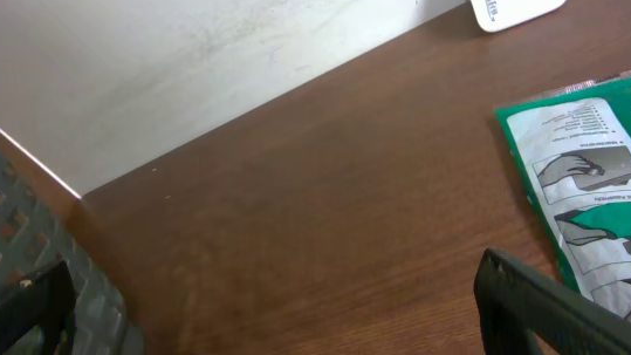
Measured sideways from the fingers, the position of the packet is 21 centimetres to the right.
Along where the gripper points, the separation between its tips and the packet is 17 centimetres.
